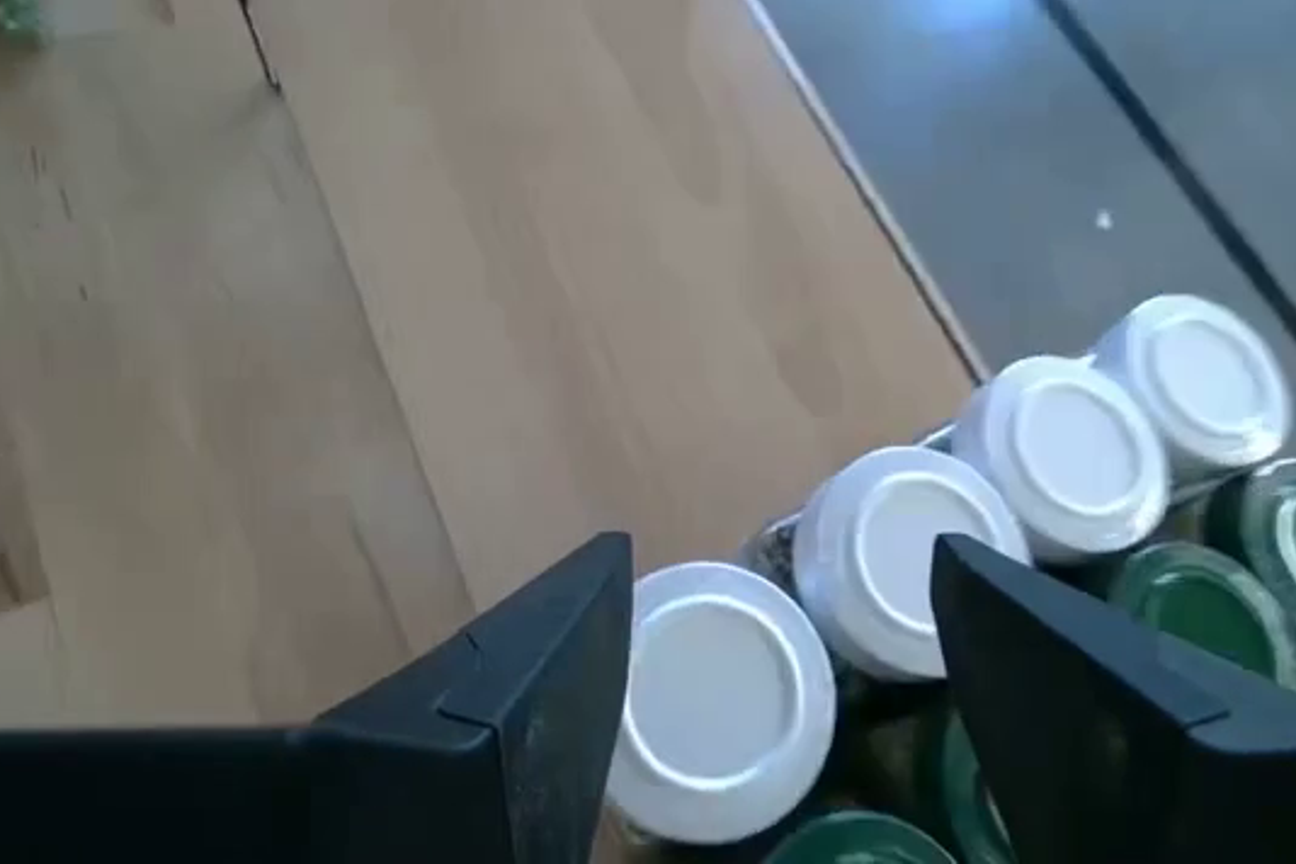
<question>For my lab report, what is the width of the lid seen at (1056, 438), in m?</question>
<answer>Something like 0.04 m.</answer>
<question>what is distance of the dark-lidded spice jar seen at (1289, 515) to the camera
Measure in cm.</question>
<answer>The camera is 17 cm from the dark-lidded spice jar seen at (1289, 515).</answer>
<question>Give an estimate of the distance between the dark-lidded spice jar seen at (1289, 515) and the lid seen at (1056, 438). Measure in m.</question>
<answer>Around 0.06 m, point to point.</answer>
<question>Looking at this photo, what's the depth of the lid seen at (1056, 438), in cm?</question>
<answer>Estimated at 16 cm.</answer>
